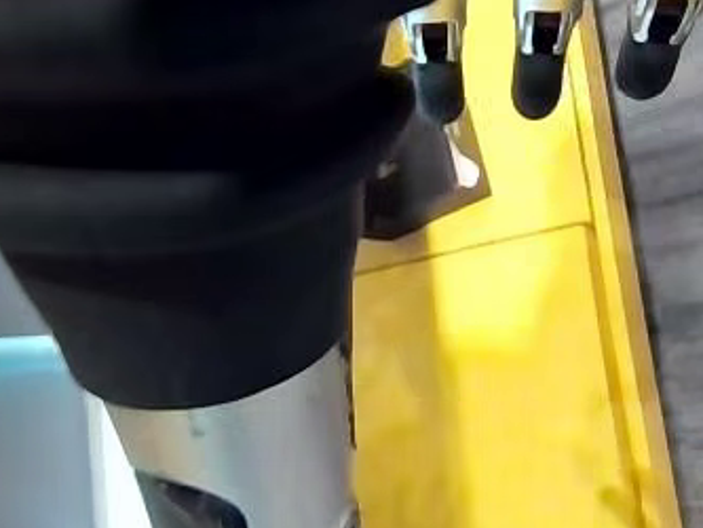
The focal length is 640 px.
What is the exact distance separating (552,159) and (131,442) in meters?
0.412

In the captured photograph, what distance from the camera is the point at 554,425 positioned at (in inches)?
16.67

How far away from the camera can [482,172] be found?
1.544 feet

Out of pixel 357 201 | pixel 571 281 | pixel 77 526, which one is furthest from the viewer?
pixel 77 526

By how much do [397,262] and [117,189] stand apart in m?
0.455

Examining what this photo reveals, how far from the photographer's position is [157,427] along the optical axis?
0.074 metres

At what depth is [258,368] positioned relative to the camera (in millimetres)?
70

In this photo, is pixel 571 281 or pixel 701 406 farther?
pixel 701 406

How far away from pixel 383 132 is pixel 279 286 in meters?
0.019

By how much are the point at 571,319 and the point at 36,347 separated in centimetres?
65.8

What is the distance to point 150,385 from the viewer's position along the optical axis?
7.0 cm

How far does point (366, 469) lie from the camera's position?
0.516 metres

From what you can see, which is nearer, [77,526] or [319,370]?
[319,370]

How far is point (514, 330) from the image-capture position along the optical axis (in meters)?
0.445

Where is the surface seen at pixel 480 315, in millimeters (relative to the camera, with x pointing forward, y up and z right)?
(462, -38, 95)

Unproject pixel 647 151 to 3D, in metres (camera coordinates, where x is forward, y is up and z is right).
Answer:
(0.613, 0.115, 0.299)

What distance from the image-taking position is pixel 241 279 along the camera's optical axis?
0.209 ft

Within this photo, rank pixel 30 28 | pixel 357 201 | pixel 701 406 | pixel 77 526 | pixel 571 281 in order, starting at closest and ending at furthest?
1. pixel 30 28
2. pixel 357 201
3. pixel 571 281
4. pixel 701 406
5. pixel 77 526

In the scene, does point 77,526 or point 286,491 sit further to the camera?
point 77,526

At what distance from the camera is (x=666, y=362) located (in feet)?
1.940

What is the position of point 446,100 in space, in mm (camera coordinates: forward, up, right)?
(179, 47, 27)

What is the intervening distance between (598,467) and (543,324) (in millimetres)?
101

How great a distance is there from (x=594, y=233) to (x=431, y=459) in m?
0.206
